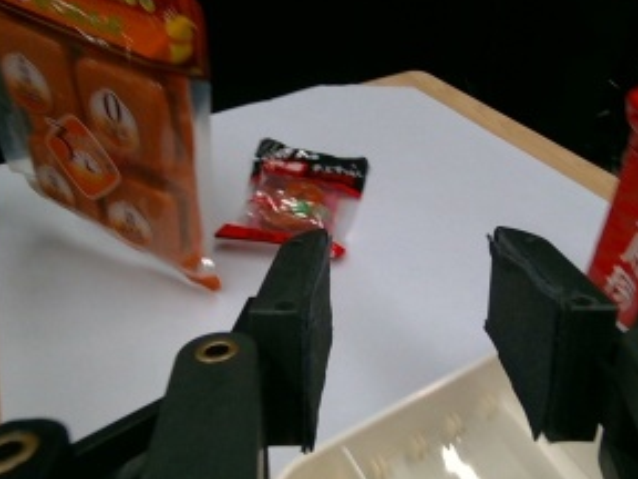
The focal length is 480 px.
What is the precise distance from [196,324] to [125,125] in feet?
0.47

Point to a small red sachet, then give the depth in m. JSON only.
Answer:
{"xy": [297, 200], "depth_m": 0.427}

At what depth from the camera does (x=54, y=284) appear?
1.283 ft

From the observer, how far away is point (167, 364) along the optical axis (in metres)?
0.33

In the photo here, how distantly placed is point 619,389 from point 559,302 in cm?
1.4

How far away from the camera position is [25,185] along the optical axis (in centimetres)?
49.4

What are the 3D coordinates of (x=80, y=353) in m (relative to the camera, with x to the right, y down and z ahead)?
(-0.159, 0.077, 0.342)

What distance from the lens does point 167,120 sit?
27.8 cm

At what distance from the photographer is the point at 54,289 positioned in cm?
38.8

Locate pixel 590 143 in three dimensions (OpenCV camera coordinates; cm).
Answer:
(94.7, -33.7, 157.9)

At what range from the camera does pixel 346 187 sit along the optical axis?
46.6cm

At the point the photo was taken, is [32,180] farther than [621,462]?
Yes

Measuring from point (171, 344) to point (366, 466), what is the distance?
16.2 centimetres

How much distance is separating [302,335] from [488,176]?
0.45 meters

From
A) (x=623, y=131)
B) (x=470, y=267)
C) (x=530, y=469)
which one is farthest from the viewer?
(x=623, y=131)

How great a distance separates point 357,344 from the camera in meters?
0.33

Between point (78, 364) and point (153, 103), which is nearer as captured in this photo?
point (153, 103)

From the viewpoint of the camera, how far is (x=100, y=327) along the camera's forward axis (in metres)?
0.36
